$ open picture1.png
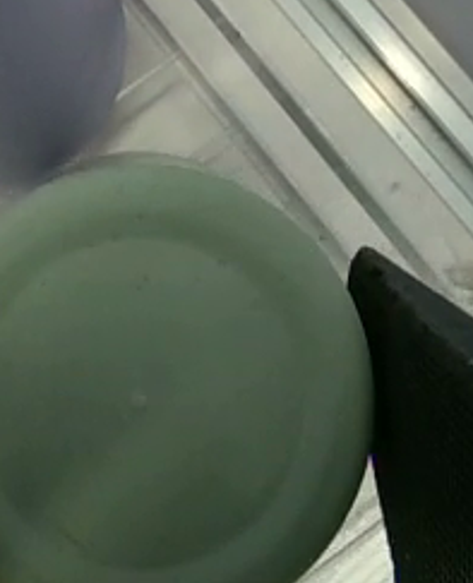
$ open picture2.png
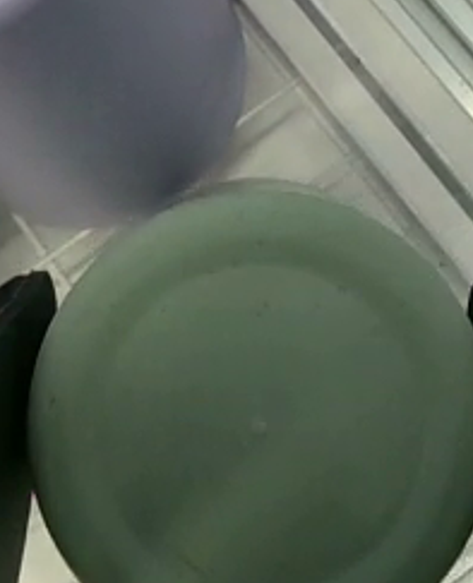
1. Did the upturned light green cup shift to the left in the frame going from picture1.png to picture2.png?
no
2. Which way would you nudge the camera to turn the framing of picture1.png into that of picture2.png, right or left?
left
